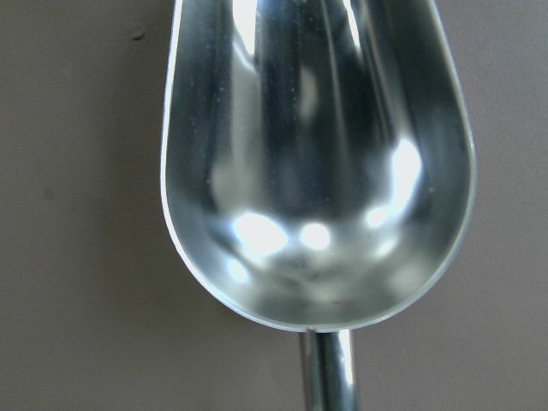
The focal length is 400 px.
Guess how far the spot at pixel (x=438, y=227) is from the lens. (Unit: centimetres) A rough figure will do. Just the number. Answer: 16
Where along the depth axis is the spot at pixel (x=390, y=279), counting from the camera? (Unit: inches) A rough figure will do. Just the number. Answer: 6
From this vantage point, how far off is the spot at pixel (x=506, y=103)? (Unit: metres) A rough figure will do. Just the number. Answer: 0.16
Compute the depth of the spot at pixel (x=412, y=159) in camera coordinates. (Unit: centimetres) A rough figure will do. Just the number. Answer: 16
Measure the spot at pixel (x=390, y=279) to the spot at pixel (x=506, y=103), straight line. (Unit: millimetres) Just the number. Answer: 84
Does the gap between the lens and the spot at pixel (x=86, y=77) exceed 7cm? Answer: Yes
